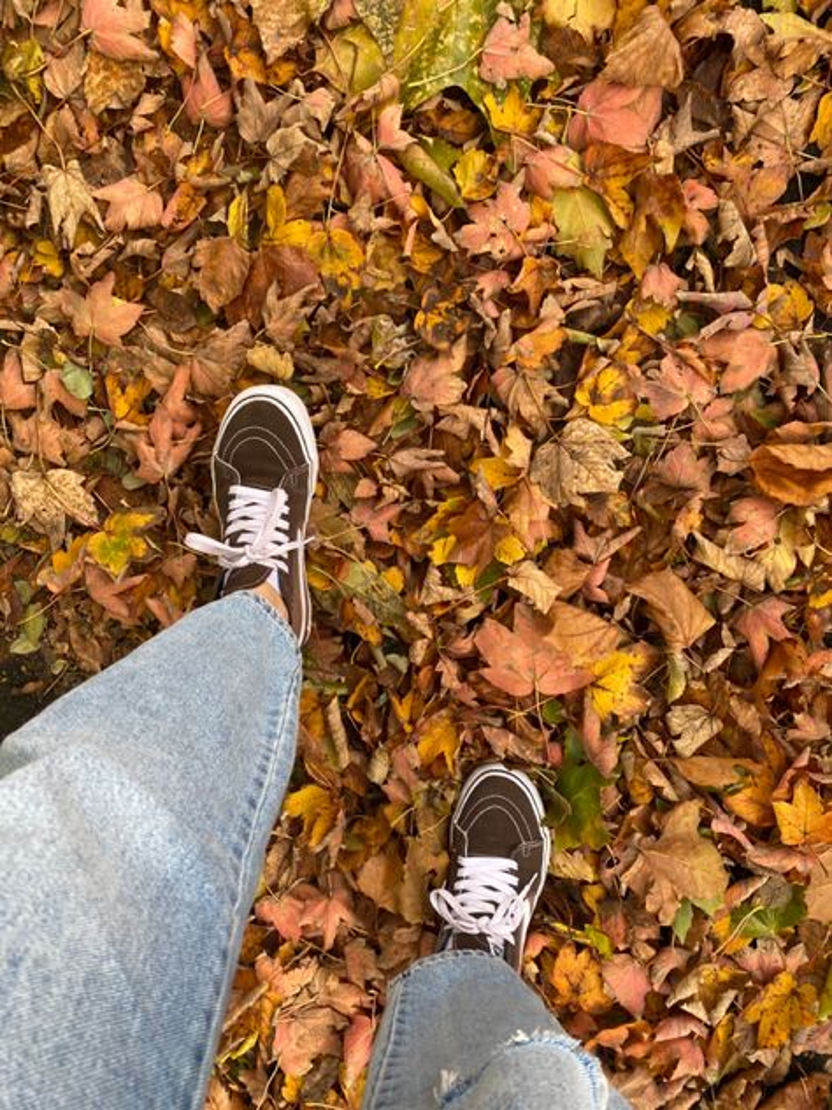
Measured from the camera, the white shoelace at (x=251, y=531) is 119.5 cm away.
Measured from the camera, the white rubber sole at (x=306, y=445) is 118.9 cm away.
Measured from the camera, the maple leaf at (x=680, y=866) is 116.7 cm away.
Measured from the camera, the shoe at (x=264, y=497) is 119.9 cm away.
